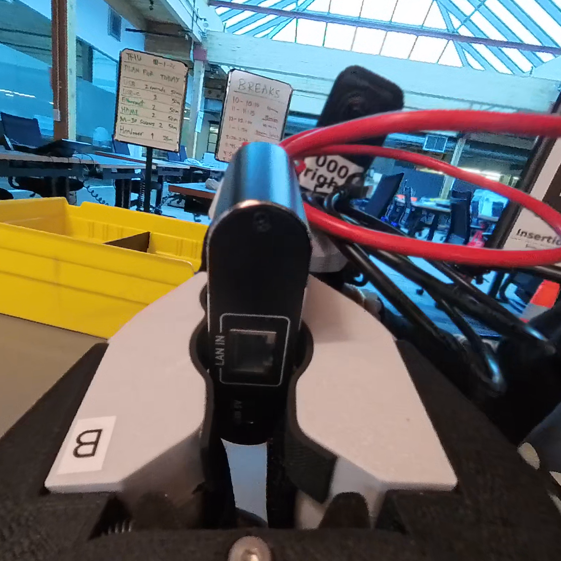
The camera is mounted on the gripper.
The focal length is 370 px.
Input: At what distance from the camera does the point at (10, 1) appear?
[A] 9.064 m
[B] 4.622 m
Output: [B] 4.622 m
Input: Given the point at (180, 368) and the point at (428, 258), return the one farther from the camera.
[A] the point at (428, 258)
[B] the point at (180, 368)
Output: [A] the point at (428, 258)
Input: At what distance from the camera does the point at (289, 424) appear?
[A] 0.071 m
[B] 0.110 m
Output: [A] 0.071 m
